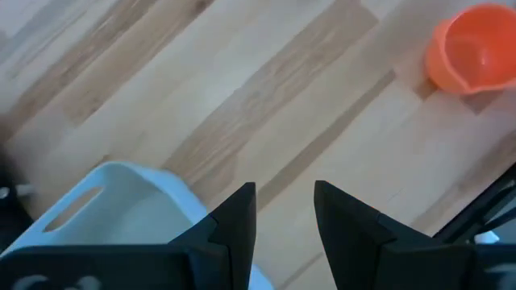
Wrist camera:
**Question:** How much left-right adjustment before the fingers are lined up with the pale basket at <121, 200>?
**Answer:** For the pale basket at <121, 200>: 15.5 cm left.

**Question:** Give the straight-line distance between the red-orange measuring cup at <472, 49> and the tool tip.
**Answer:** I'd put it at 29.1 cm.

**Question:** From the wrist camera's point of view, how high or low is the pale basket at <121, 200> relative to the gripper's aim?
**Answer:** 8.9 cm down in the tool frame.

